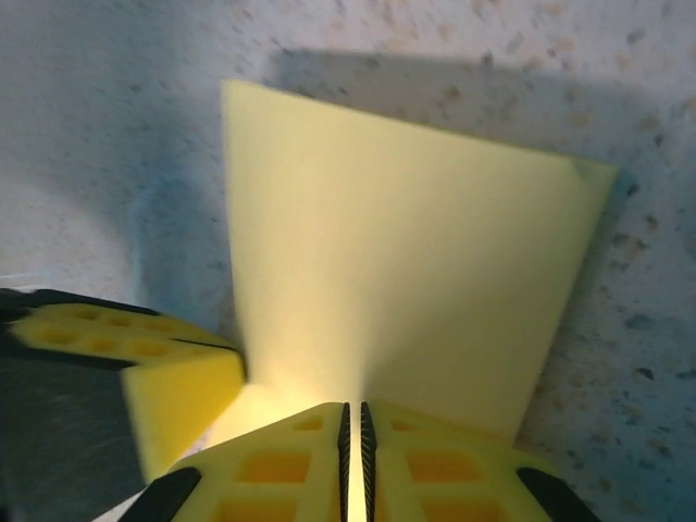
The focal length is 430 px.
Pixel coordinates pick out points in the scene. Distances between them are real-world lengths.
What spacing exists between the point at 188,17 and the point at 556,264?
0.14m

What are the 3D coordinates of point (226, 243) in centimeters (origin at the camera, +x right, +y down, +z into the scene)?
(-4.1, -0.8, 14.4)

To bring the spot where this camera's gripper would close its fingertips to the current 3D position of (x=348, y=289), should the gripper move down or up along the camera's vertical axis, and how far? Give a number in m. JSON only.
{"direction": "up", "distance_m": 0.029}

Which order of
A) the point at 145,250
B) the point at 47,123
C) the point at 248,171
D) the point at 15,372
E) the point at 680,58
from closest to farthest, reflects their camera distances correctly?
the point at 680,58 < the point at 15,372 < the point at 248,171 < the point at 145,250 < the point at 47,123

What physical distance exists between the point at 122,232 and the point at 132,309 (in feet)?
0.23

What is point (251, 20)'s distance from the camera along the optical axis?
0.401 feet

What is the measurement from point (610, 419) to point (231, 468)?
0.06m

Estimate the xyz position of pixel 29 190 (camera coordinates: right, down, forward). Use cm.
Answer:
(-23.7, -5.5, 31.2)

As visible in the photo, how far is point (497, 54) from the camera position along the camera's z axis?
0.08 m

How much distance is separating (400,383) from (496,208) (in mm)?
45

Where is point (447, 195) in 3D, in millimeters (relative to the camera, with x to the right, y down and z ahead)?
(19, -13, 82)

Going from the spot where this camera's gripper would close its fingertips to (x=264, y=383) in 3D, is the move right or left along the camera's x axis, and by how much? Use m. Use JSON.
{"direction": "left", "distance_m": 0.028}

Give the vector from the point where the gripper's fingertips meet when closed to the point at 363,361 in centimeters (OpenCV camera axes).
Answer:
(0.2, -1.1, 1.0)

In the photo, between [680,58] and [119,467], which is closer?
[680,58]

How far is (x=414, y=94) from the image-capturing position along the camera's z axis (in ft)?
0.29

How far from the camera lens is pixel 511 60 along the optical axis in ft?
0.25

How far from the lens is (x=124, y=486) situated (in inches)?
4.51

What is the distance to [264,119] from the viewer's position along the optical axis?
118 mm

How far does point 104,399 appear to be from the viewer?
0.354 ft

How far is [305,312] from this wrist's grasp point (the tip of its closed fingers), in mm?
34

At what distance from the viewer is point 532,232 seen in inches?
2.85

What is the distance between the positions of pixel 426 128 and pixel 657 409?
0.208 ft

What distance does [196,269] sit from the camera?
0.16 metres

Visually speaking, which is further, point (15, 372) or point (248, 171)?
point (248, 171)

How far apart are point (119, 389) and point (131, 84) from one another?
135 millimetres

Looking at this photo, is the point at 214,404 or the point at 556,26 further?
the point at 214,404

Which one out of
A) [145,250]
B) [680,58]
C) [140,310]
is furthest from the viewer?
[145,250]
